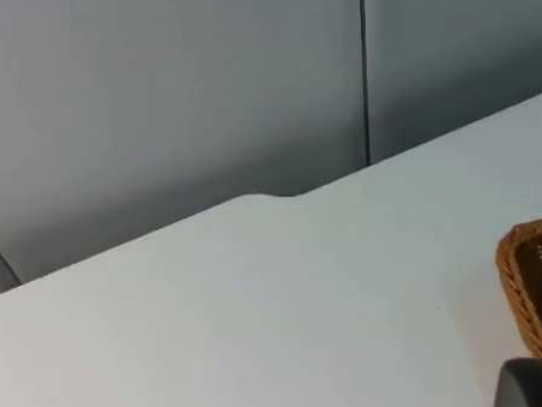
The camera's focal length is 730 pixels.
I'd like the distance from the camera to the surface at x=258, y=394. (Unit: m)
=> 0.602 m
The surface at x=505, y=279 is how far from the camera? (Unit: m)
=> 0.561 m
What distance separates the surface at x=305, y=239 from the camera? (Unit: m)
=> 0.694 m
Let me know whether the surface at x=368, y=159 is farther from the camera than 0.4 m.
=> yes
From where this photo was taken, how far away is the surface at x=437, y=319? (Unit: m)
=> 0.620 m
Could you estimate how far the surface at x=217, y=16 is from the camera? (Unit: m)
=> 0.636 m
